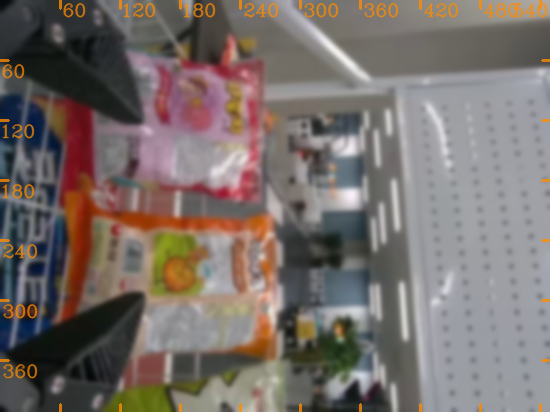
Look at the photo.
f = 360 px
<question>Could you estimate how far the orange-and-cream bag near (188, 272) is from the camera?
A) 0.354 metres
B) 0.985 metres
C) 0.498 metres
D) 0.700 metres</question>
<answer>A</answer>
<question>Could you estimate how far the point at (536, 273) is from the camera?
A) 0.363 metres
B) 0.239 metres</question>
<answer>A</answer>
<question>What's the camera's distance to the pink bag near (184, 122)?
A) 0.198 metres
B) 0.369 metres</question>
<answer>B</answer>
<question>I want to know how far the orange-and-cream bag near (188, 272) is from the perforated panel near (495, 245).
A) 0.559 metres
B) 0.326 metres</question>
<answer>B</answer>
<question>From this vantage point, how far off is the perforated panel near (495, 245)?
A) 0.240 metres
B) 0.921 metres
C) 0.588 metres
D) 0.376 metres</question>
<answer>D</answer>
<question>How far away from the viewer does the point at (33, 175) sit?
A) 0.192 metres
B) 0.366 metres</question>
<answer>B</answer>
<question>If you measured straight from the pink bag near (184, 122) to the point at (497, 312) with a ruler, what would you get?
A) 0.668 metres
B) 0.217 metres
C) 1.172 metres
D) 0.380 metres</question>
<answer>D</answer>
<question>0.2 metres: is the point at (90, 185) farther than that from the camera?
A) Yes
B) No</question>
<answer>A</answer>
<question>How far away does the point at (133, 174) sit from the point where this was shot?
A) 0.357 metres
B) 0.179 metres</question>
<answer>A</answer>
